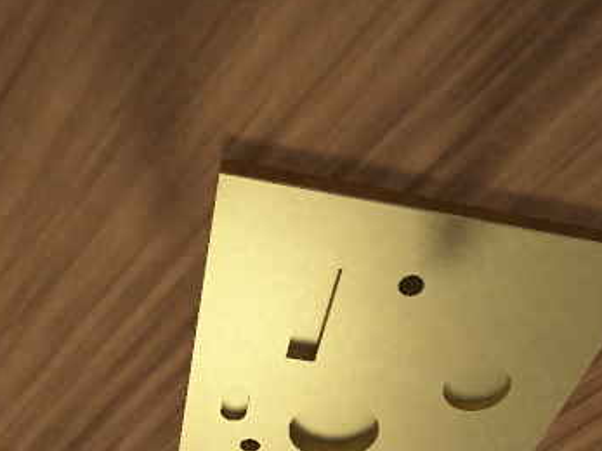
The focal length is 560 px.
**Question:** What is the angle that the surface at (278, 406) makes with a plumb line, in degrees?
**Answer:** about 90 deg

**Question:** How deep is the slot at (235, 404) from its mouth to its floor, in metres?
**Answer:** about 0.003 m

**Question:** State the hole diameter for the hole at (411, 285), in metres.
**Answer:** about 0.007 m

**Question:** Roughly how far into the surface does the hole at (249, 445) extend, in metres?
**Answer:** about 0.004 m

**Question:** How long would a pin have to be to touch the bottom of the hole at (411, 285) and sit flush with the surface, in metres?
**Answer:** about 0.007 m

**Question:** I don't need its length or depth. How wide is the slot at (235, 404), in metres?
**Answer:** about 0.008 m

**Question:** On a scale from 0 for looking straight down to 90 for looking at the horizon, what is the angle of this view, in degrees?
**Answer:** about 31 deg

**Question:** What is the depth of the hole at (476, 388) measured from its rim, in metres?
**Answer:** about 0.003 m

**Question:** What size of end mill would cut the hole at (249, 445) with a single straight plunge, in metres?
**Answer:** about 0.007 m

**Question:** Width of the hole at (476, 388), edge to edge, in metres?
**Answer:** about 0.022 m

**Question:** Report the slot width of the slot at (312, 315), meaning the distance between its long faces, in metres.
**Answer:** about 0.009 m

